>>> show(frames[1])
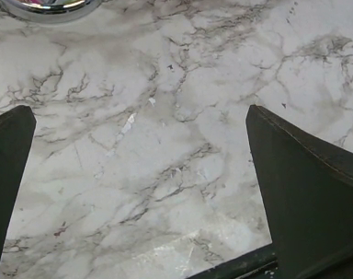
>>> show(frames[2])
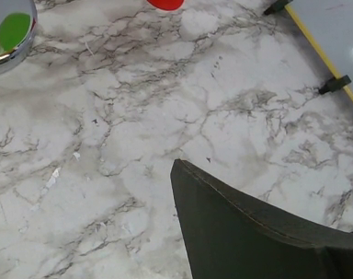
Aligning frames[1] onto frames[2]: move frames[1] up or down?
down
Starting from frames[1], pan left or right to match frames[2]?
right
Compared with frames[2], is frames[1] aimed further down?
yes
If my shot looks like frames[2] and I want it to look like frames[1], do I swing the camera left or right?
left
